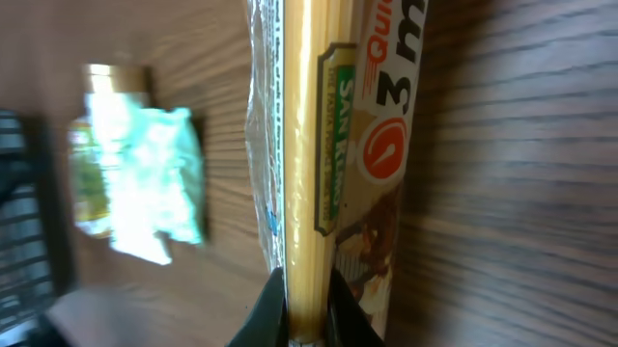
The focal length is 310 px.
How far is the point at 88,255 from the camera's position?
52.3cm

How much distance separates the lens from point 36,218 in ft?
1.753

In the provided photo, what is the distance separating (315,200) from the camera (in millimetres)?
65

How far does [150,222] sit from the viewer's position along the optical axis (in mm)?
309

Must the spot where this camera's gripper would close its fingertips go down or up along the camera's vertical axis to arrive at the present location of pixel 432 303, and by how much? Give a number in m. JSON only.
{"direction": "down", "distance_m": 0.038}

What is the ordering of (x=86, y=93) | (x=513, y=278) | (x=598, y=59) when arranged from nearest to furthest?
(x=598, y=59), (x=513, y=278), (x=86, y=93)

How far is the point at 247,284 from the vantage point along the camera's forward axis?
0.271m

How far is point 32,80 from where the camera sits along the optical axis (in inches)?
21.83

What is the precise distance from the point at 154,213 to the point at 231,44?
0.566 ft

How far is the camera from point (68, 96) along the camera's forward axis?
0.461 meters

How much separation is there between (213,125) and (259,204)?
80 mm

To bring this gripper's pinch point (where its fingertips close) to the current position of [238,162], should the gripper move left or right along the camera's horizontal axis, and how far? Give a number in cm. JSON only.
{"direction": "left", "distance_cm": 5.5}

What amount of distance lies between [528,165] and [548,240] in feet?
0.113

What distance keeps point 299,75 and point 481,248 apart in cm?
14.2

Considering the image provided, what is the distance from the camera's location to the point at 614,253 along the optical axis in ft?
0.408

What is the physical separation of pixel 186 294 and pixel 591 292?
334 mm

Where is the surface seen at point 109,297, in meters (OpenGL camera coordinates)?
(-0.312, -0.199, -0.492)

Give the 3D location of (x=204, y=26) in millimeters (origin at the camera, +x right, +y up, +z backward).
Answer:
(-83, 118, -253)

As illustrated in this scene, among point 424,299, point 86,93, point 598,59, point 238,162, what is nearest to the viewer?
point 598,59

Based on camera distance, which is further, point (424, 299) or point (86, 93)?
point (86, 93)

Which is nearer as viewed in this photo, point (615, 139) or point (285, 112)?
point (285, 112)

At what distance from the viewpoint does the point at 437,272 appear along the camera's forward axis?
6.64 inches

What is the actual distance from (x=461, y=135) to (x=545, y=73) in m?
0.040

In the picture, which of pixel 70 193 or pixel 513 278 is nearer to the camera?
pixel 513 278

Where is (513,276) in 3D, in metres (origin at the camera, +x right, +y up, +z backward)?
(0.098, -0.049, -0.147)

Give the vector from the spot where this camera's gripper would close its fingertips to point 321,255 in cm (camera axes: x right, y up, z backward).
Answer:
(0.3, 1.7, 2.6)

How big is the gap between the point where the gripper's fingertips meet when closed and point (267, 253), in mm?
145
